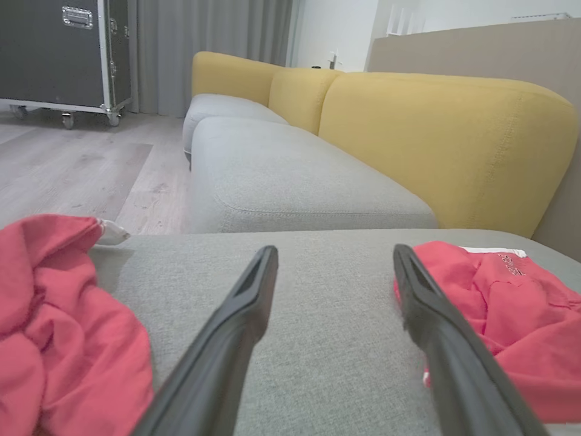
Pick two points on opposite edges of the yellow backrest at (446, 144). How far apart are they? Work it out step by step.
True size ≈ 41.7 cm
Edges: (438, 220), (454, 76)
Size in the image = √((454 - 438)² + (220 - 76)²) = 145 px
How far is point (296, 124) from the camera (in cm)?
181.5
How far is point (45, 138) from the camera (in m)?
1.629
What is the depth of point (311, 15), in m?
2.434
